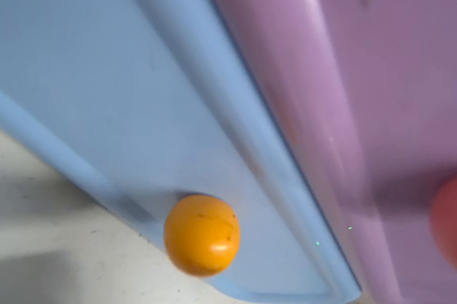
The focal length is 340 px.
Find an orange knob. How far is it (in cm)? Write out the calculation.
Pixel: (201, 230)
Edges: (164, 230), (239, 241)
Size in the image = √((239 − 164)² + (241 − 230)²) = 76 px
True size ≈ 2.3 cm
Distance = focal length × true size ÷ size in the image = 340 × 2.3 ÷ 76 = 10.3 cm
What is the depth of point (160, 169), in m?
0.10
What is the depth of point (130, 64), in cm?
6.4
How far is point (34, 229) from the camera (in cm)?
9.9
